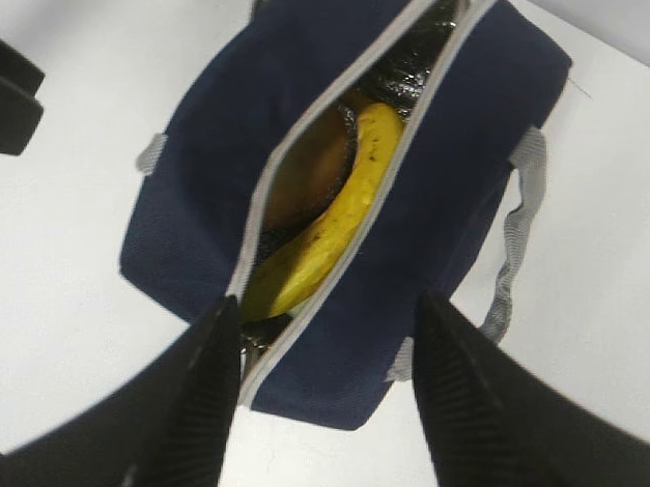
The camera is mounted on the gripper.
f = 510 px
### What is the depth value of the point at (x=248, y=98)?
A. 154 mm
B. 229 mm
B. 229 mm

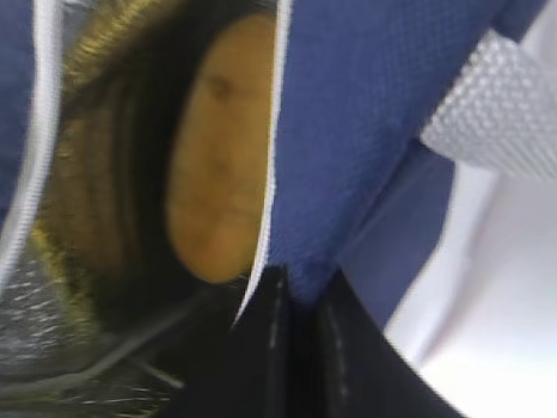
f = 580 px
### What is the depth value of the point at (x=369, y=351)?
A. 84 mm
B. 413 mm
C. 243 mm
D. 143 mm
A. 84 mm

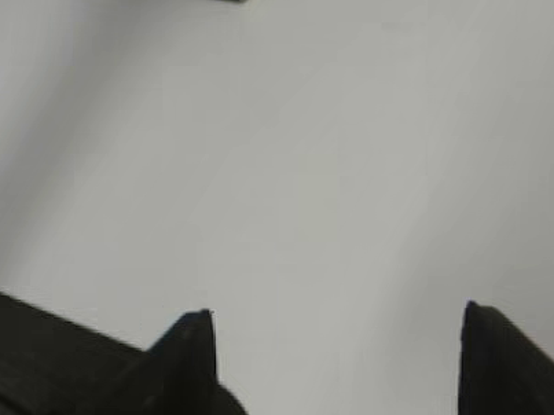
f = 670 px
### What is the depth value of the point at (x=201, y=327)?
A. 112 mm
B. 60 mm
A. 112 mm

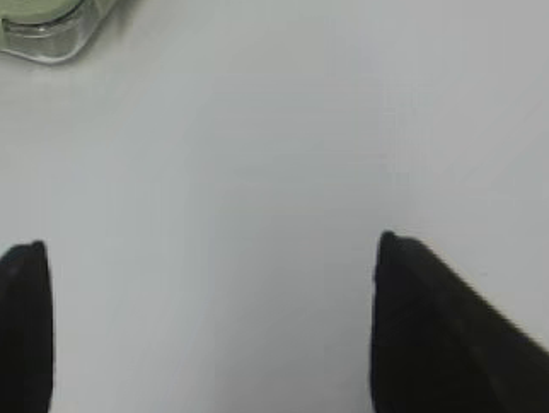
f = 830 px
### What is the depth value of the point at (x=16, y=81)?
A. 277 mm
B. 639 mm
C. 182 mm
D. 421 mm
D. 421 mm

